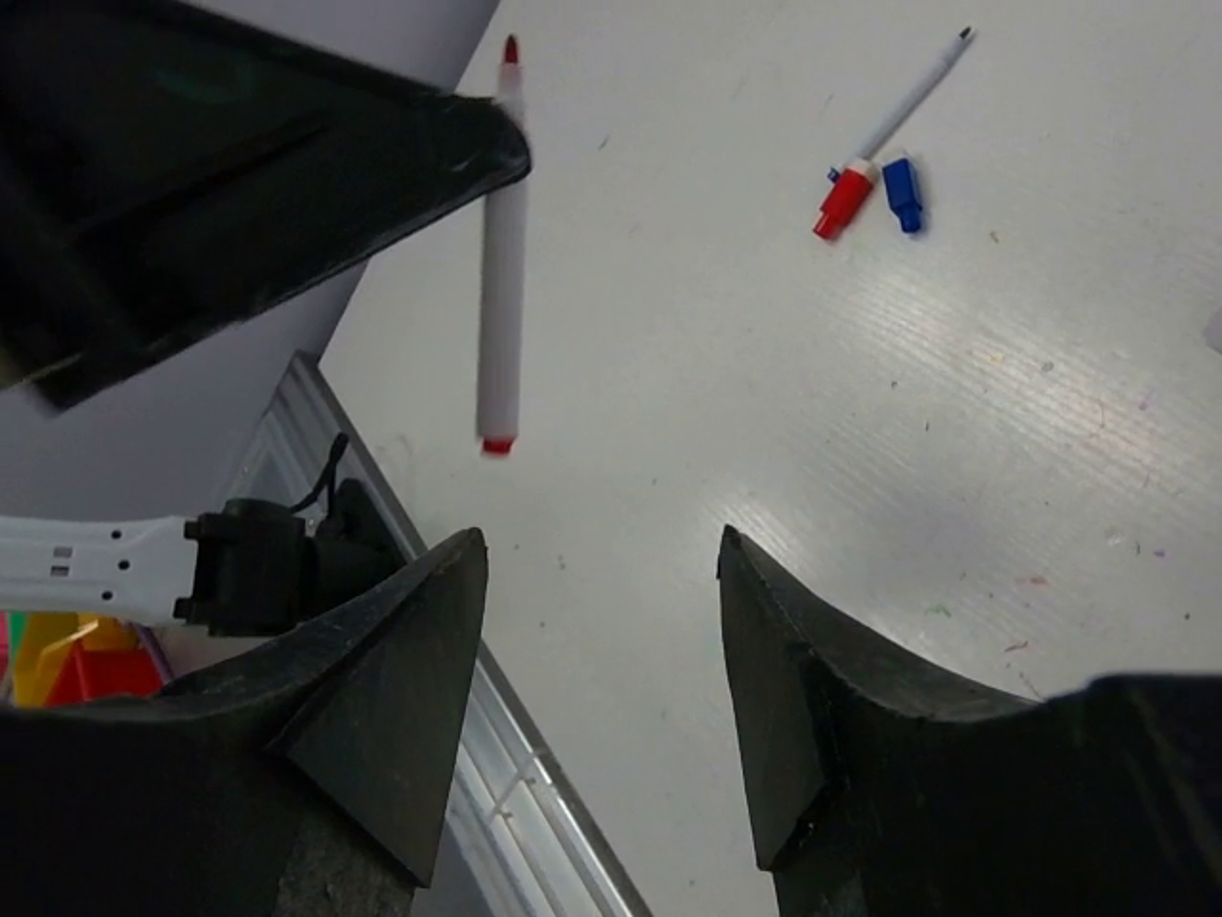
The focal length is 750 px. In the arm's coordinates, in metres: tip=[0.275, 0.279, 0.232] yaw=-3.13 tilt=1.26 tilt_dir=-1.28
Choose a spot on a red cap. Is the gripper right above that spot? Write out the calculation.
Red cap: at (860, 176)
Going straight down, the gripper lands at: (966, 611)
Error right in the image ≈ -0.020 m
Error up in the image ≈ 0.207 m
Image right, in the arm's axes = (cos(yaw), sin(yaw)) = (cos(-3.13), sin(-3.13)) = (-1.000, -0.012)
Image up, in the arm's axes = (-sin(yaw), cos(yaw)) = (0.012, -1.000)
Move = error right × image right + error up × image up = -0.020 × (-1.000, -0.012) + 0.207 × (0.012, -1.000) = (0.022, -0.207) m
Goal = tip + move = (0.275, 0.279) + (0.022, -0.207) = (0.297, 0.072) m
Distance to move = √(0.022² + (-0.207)²) = 0.208 m
Lined up (within 0.02 m)? 0.208 ≥ 0.02, so no
